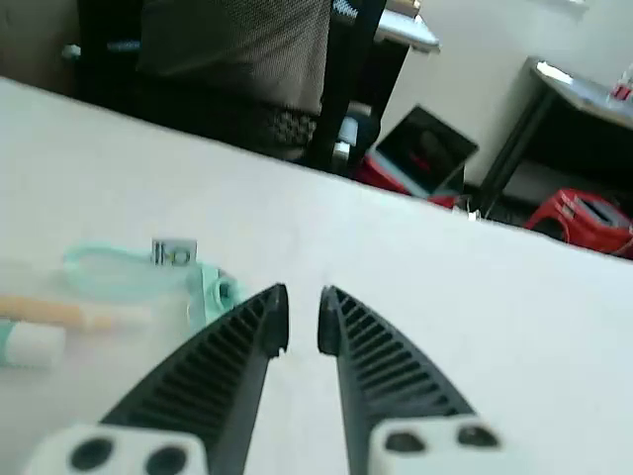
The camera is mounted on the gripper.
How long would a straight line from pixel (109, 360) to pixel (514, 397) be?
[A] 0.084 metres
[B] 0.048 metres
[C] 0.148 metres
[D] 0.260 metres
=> D
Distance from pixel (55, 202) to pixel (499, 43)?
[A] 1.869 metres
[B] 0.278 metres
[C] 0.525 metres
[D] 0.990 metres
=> A
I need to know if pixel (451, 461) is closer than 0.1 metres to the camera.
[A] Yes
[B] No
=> A
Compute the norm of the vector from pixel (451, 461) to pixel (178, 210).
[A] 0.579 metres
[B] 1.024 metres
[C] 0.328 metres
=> C
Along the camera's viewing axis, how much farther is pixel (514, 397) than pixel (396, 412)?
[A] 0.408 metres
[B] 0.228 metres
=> B
